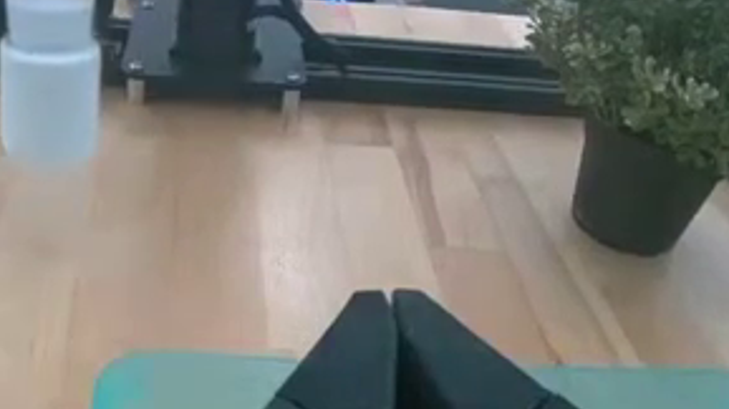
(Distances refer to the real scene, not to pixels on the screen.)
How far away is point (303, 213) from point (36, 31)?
205 mm

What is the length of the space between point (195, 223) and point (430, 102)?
228mm

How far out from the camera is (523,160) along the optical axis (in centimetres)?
57.2

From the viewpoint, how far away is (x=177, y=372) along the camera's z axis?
0.283 metres

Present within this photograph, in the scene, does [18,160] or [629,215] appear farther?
[629,215]

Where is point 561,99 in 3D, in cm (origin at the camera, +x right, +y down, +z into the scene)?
(14.6, -7.8, 62.6)

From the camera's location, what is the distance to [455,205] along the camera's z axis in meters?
0.514

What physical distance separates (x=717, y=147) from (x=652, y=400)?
14.3cm

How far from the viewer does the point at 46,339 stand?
1.205ft

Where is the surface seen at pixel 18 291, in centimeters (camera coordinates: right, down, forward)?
(-16.8, 4.2, 38.8)

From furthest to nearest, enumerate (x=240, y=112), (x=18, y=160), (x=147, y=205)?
(x=240, y=112) > (x=147, y=205) > (x=18, y=160)

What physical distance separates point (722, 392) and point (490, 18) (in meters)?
0.502

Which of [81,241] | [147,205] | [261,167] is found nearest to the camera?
[81,241]

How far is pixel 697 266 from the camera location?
502mm

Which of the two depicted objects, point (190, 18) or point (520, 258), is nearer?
point (520, 258)

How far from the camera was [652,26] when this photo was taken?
401 millimetres

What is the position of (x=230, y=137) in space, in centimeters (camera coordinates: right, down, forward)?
(-8.8, -4.4, 53.7)

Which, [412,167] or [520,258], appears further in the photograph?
[412,167]

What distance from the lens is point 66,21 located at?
0.313m

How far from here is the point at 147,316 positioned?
0.391 m

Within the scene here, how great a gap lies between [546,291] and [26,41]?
0.963 ft

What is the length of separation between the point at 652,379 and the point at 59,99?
25.5 cm

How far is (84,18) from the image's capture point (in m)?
0.316
